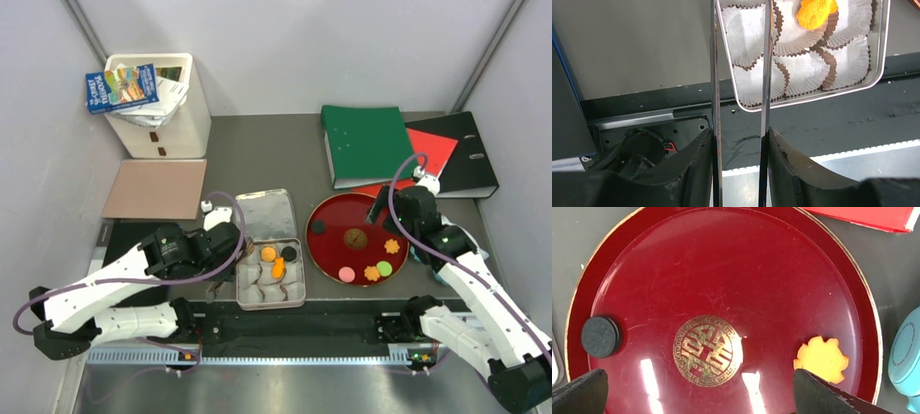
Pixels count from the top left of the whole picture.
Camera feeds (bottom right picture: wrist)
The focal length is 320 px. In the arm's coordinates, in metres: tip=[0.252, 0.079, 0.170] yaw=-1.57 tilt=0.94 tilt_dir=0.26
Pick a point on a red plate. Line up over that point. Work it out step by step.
Red plate: pixel (651, 241)
Where the gripper would land: (755, 358)
Gap right in the picture ~ -0.106 m
Gap up in the picture ~ 0.118 m
Picture right, in the arm's axes = (cos(yaw), sin(yaw)) = (cos(-1.57), sin(-1.57)) = (0.001, -1.000)
Picture up, in the arm's axes = (-sin(yaw), cos(yaw)) = (1.000, 0.001)
Move = gap right * picture right + gap up * picture up = -0.106 * (0.001, -1.000) + 0.118 * (1.000, 0.001) = (0.118, 0.106) m
New position = tip + move = (0.252, 0.079) + (0.118, 0.106) = (0.370, 0.185) m
Distance to move = sqrt(0.118**2 + 0.106**2) = 0.159 m
Lined up before moving (within 0.02 m)? 0.159 >= 0.02, so no
